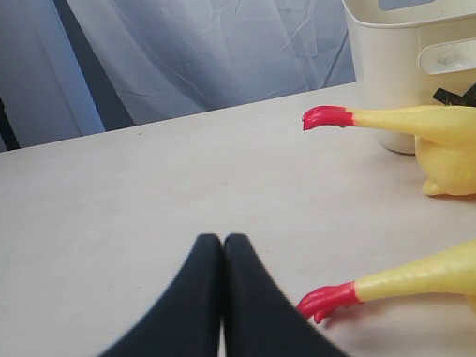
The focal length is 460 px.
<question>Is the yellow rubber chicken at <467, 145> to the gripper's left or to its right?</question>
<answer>right</answer>
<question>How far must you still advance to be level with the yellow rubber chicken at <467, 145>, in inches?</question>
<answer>10.0</answer>
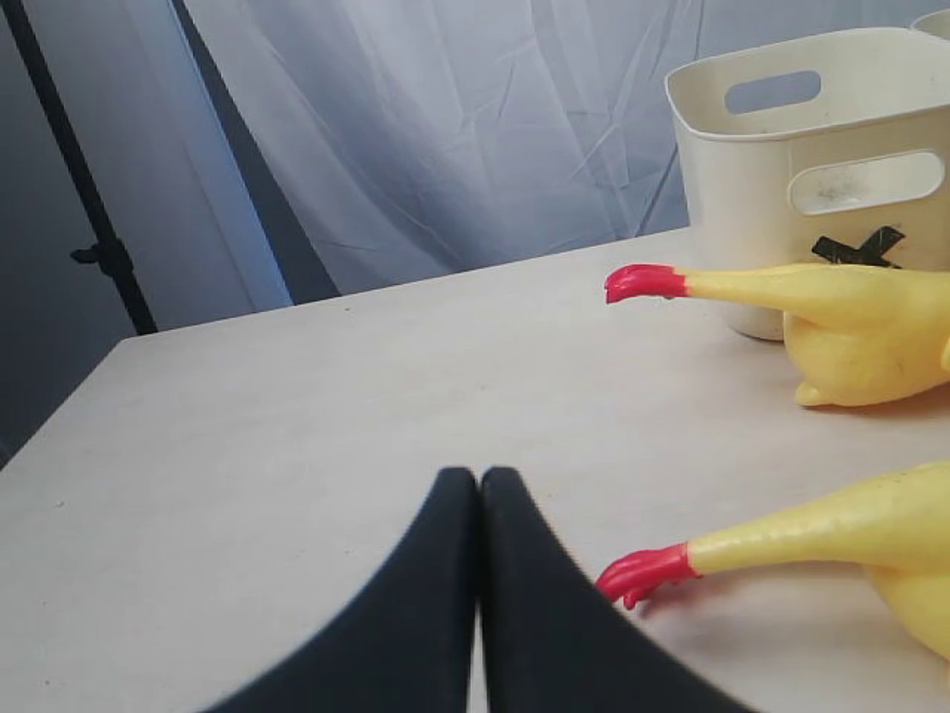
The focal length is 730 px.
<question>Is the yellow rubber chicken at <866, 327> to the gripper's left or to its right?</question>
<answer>right</answer>
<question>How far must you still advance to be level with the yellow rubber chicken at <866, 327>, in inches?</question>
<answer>10.0</answer>
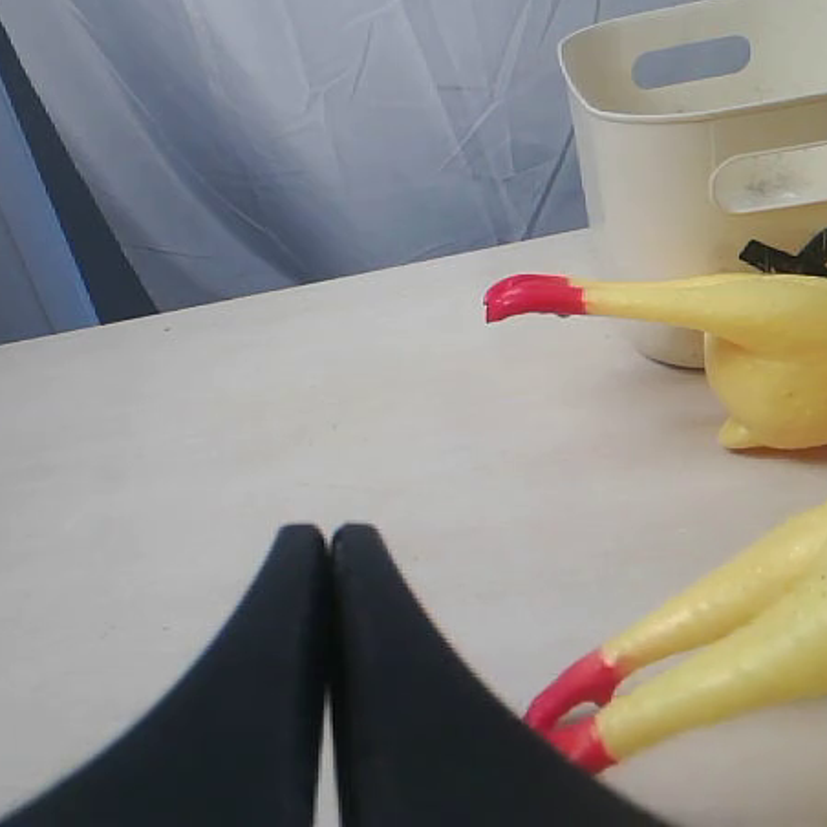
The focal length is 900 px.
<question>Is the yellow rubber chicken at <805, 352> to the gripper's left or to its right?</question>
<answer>right</answer>
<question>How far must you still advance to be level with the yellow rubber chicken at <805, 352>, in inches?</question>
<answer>10.0</answer>
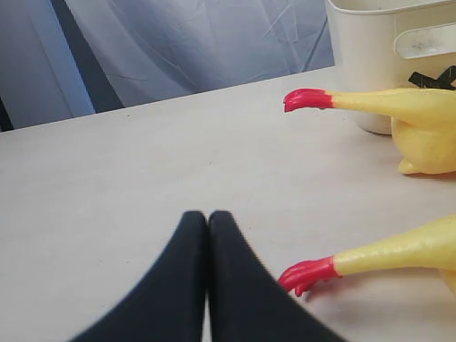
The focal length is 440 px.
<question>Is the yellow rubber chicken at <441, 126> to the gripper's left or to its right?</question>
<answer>right</answer>
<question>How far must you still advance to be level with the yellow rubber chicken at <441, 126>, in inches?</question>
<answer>10.0</answer>
